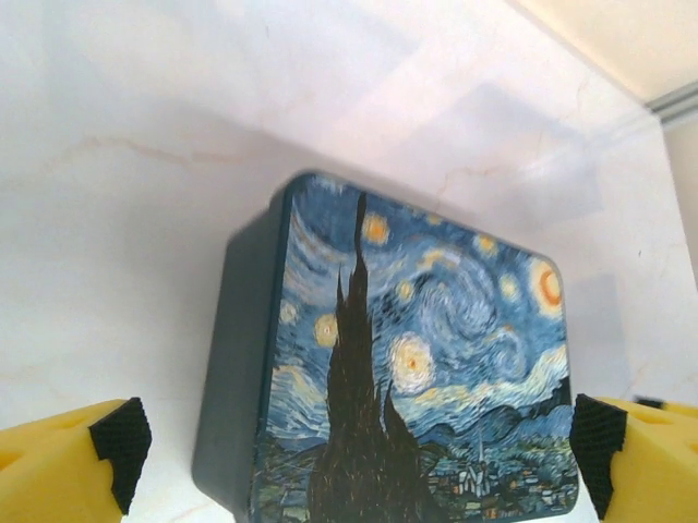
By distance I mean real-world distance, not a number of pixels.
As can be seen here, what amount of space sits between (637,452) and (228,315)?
0.496ft

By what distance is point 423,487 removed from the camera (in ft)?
0.519

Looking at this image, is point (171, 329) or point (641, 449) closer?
point (641, 449)

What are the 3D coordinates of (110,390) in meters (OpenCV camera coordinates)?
(-0.097, 0.053, 0.173)

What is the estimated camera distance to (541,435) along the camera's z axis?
20.3 centimetres

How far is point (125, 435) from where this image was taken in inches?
3.43

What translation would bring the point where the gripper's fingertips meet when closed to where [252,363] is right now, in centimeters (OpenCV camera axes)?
(-3.4, 0.0, 5.0)

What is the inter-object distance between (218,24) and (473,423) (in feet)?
0.813

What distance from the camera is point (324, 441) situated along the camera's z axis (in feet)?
0.460

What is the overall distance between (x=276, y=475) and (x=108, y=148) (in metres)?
0.159

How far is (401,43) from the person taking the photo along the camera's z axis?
33.3 cm

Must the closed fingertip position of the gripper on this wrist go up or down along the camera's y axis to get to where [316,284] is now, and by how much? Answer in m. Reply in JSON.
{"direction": "up", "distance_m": 0.026}

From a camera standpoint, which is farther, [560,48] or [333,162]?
[560,48]

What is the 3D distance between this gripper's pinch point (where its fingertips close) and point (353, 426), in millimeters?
59

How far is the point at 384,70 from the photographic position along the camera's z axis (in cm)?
31.4

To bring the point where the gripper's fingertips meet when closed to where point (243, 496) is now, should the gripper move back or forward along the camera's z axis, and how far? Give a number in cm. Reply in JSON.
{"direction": "forward", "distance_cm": 3.2}

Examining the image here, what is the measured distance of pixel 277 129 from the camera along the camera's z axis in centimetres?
24.8

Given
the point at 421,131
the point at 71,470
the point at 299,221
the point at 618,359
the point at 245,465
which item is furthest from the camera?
the point at 618,359

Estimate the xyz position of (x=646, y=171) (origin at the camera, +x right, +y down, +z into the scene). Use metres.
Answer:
(0.395, -0.119, 0.566)

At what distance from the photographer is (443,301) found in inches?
7.32

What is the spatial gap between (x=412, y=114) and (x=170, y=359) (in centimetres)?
23.8

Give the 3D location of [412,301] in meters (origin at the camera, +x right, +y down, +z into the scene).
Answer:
(0.026, 0.017, 0.176)

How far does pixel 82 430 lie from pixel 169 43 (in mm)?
211

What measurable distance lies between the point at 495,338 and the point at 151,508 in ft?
0.538

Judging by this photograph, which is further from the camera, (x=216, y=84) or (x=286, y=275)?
(x=216, y=84)

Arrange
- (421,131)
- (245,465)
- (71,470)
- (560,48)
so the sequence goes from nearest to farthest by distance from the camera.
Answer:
(71,470) < (245,465) < (421,131) < (560,48)

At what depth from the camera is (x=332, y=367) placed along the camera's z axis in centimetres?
14.9
